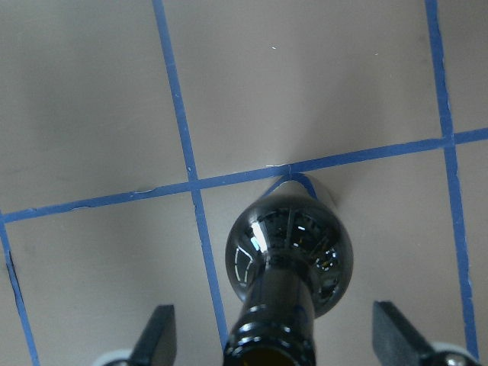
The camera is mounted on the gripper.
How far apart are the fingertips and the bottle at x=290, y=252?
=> Around 29 millimetres
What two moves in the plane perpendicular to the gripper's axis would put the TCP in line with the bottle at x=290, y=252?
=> Right by 9 millimetres, then up by 25 millimetres
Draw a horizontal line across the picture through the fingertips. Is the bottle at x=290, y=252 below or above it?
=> Above
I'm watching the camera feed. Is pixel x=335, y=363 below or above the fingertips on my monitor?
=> Below
